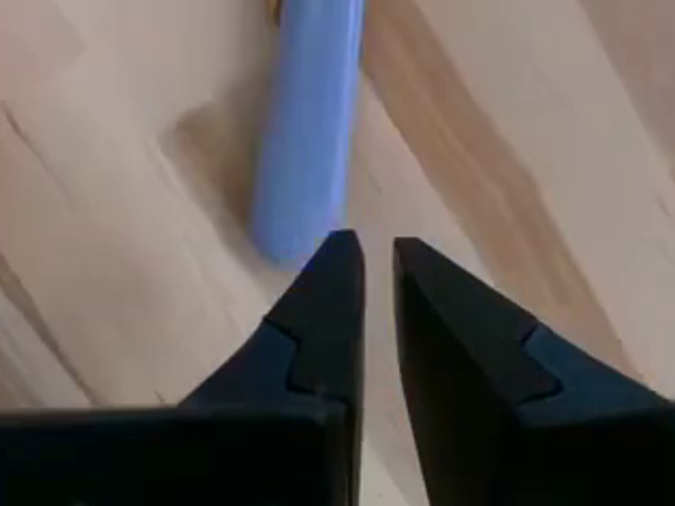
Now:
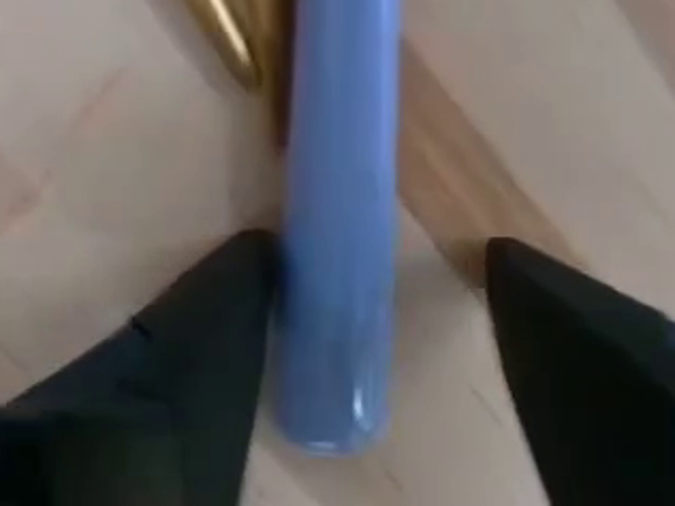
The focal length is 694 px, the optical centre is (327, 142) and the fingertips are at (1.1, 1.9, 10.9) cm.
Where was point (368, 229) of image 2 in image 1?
[334, 88]
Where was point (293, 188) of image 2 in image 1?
[281, 56]
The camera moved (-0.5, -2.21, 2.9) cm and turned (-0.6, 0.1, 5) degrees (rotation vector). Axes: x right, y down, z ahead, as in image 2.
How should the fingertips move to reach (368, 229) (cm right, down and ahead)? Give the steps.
In image 1: (334, 88)
Lens distortion: small
Corrected for the turn = (334, 88) rotated by (0.6, -0.1, -5) degrees = (328, 80)
Disparity in y = 80 − 229 = -149 px
Pixels from centre = 80 − 142 = -62 px
Depth = (focal length × move down − pixels from centre × move ahead) / disparity = (694 × (-2.21) − (-62) × 2.9) / (-149) = (-1533.74 − (-179.8)) / (-149) = -1353.94 / (-149) = 9.1 cm
Right of the camera = (x − centre x) × depth / focal length = (368 − 327) × 9.1 / 694 = 0.5 cm
Down from the camera = (y − centre y) × depth / focal length = (229 − 142) × 9.1 / 694 = 1.1 cm
Offset = (right, down, depth) − fingertips = (0.5, 1.1, 9.1) − (1.1, 1.9, 10.9) = (-0.6, -0.8, -1.8) cm
Is that point where the fingertips would close? maybe
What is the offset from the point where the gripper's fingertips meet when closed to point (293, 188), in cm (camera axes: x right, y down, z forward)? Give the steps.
In image 1: (281, 56)
Lens distortion: small
Corrected for the turn = (281, 56) rotated by (0.6, -0.1, -5) degrees = (272, 53)
Disparity in y = 53 − 188 = -135 px
Pixels from centre = 53 − 142 = -89 px
Depth = (focal length × move down − pixels from centre × move ahead) / disparity = (694 × (-2.21) − (-89) × 2.9) / (-135) = (-1533.74 − (-258.1)) / (-135) = -1275.64 / (-135) = 9.4 cm
Right of the camera = (x − centre x) × depth / focal length = (293 − 327) × 9.4 / 694 = -0.5 cm
Down from the camera = (y − centre y) × depth / focal length = (188 − 142) × 9.4 / 694 = 0.6 cm
Offset = (right, down, depth) − fingertips = (-0.5, 0.6, 9.4) − (1.1, 1.9, 10.9) = (-1.6, -1.3, -1.5) cm
Is that point where the fingertips would close? maybe
